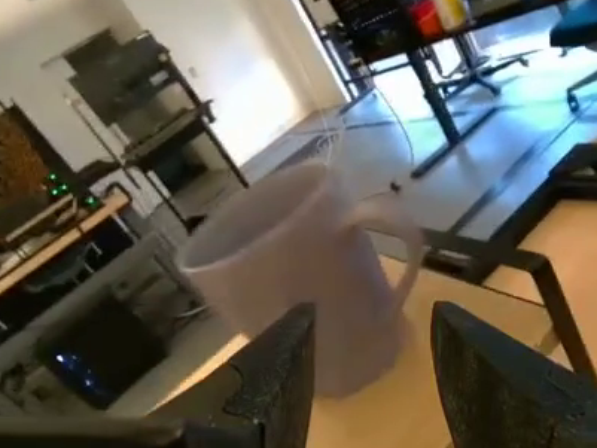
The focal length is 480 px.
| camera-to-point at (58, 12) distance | 479cm |
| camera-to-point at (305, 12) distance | 440cm |
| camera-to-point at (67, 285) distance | 301cm |
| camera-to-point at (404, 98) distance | 405cm |
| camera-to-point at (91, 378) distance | 279cm |
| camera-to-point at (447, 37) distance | 202cm |
